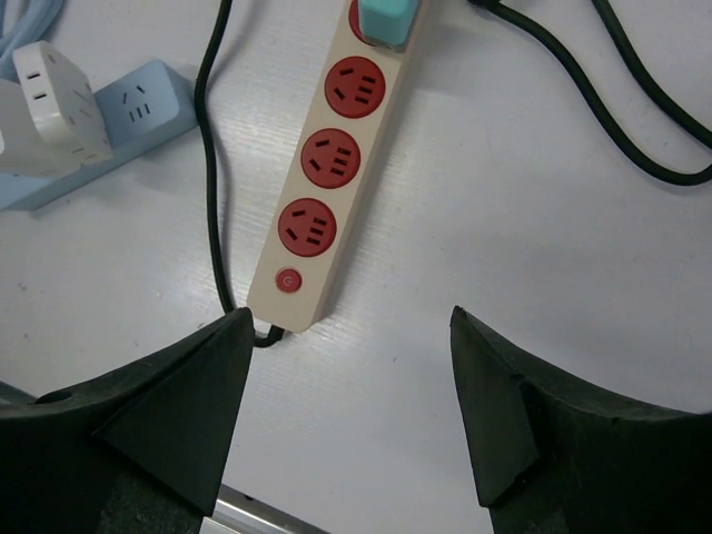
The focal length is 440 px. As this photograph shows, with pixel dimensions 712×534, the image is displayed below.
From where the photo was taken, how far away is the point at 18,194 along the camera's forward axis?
1.045 feet

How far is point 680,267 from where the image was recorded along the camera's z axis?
0.258 m

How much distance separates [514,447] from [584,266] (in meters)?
0.218

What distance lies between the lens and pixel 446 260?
0.286 meters

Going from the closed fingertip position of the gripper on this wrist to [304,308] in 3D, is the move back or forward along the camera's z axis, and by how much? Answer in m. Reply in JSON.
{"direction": "forward", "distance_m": 0.128}

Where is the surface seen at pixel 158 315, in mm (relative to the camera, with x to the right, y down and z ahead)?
(-157, 38, 331)

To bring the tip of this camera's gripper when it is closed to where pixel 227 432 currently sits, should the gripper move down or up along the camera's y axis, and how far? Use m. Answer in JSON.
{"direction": "down", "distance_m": 0.030}

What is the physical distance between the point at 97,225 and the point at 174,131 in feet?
0.330

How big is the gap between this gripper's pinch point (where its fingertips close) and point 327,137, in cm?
15.2

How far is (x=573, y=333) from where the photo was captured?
27.2cm

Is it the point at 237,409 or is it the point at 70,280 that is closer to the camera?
the point at 237,409

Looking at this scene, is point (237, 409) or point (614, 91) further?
point (614, 91)

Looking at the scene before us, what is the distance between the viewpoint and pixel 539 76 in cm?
27.0

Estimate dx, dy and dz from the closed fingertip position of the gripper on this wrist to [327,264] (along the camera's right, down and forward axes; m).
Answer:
(-0.018, -0.019, 0.123)

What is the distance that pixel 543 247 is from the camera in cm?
27.4

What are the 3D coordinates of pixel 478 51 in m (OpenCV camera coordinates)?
(0.073, -0.136, 0.277)

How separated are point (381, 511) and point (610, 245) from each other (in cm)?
23.3

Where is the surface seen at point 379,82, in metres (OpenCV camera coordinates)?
(0.009, -0.109, 0.260)

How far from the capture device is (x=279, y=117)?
305mm

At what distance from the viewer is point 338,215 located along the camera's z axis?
27.0 cm

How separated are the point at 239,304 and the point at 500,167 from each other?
202 millimetres

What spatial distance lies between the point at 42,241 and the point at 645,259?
440mm

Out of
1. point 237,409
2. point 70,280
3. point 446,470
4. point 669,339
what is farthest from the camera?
point 70,280

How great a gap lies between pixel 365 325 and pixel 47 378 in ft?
0.894

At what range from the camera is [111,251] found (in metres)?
0.337

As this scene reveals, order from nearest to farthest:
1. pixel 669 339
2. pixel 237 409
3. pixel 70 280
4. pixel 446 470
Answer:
pixel 237 409, pixel 669 339, pixel 446 470, pixel 70 280
